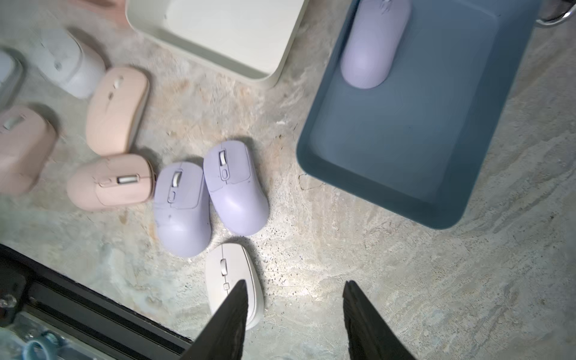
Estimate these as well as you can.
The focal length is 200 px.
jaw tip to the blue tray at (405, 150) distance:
23 cm.
